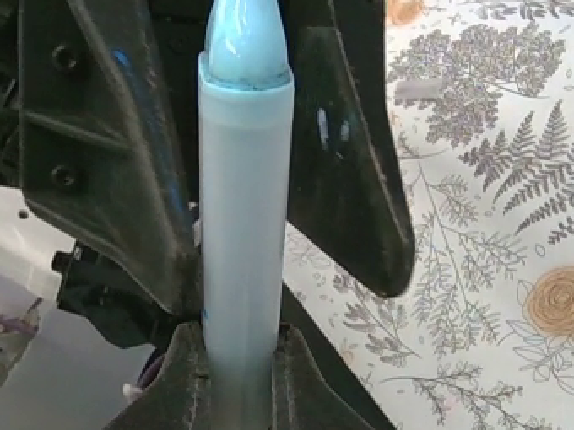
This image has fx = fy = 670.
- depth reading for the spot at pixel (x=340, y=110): 148mm.
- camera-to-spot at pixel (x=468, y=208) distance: 426mm.
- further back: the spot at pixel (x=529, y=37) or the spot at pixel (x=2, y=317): The spot at pixel (x=2, y=317).
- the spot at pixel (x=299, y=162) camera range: 168mm.
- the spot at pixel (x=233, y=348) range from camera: 121mm.
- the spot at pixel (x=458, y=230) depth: 422mm.
